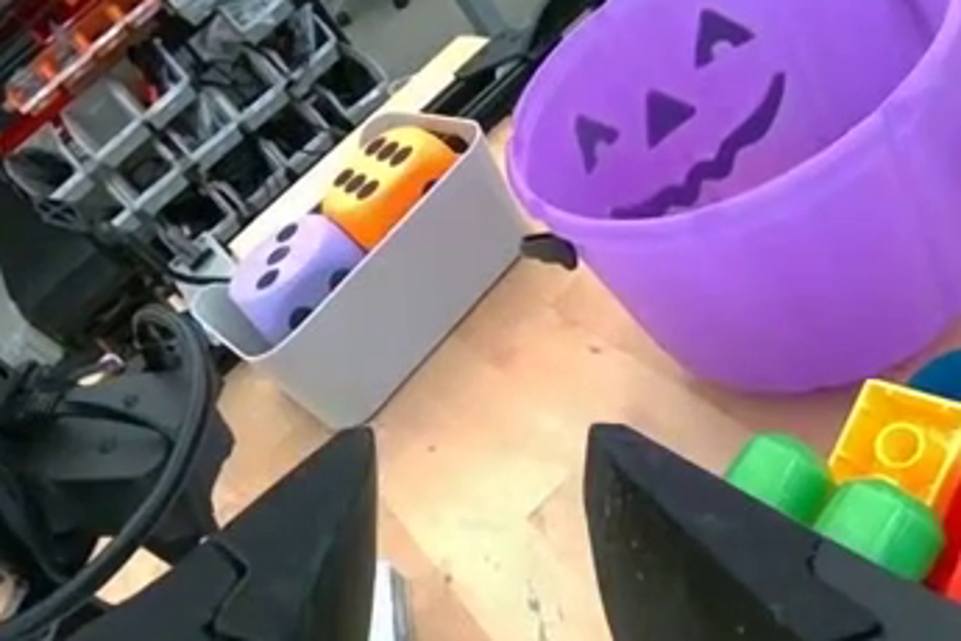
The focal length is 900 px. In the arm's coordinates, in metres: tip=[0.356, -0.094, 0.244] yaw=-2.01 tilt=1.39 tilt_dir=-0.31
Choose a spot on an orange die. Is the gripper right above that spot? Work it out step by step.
Orange die: at (388, 176)
Where the gripper would land: below the picture
Error right in the picture ≈ -0.102 m
Error up in the picture ≈ 0.419 m
Picture right, in the arm's axes = (cos(yaw), sin(yaw)) = (cos(-2.01), sin(-2.01)) = (-0.425, -0.905)
Picture up, in the arm's axes = (-sin(yaw), cos(yaw)) = (0.905, -0.425)
Move = error right × picture right + error up × picture up = -0.102 × (-0.425, -0.905) + 0.419 × (0.905, -0.425) = (0.423, -0.086) m
New position = tip + move = (0.356, -0.094) + (0.423, -0.086) = (0.779, -0.180) m
Length of the move = √(0.423² + (-0.086)²) = 0.432 m
Lined up (within 0.02 m)? 0.432 ≥ 0.02, so no
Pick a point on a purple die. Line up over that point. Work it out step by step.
Purple die: at (285, 280)
Where the gripper would land: below the picture
Error right in the picture ≈ -0.179 m
Error up in the picture ≈ 0.376 m
Picture right, in the arm's axes = (cos(yaw), sin(yaw)) = (cos(-2.01), sin(-2.01)) = (-0.425, -0.905)
Picture up, in the arm's axes = (-sin(yaw), cos(yaw)) = (0.905, -0.425)
Move = error right × picture right + error up × picture up = -0.179 × (-0.425, -0.905) + 0.376 × (0.905, -0.425) = (0.416, 0.002) m
New position = tip + move = (0.356, -0.094) + (0.416, 0.002) = (0.772, -0.092) m
Length of the move = √(0.416² + 0.002²) = 0.416 m
Already lined up (within 0.02 m)? 0.416 ≥ 0.02, so no
